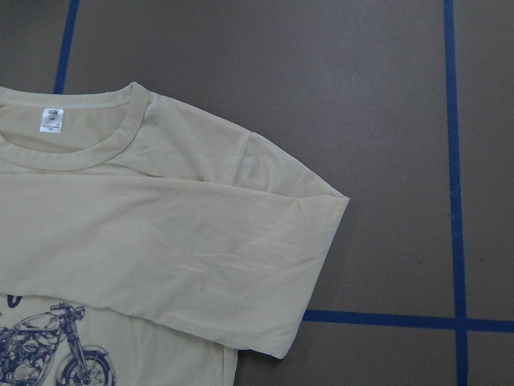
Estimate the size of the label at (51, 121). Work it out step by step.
Physical size ≈ 2.4 cm
Edges: (50, 132), (53, 109)
Apparent size = √((53 - 50)² + (132 - 109)²) = 23 px
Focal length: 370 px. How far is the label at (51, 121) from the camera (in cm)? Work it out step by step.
Depth = focal length × physical size / apparent size = 370 × 2.4 / 23 = 38.6 cm
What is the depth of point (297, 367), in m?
0.322
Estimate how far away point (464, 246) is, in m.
0.337
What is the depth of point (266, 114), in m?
0.370
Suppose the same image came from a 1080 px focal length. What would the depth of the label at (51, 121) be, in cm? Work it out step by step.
Depth = focal length × physical size / apparent size = 1080 × 2.4 / 23 = 112.7 cm
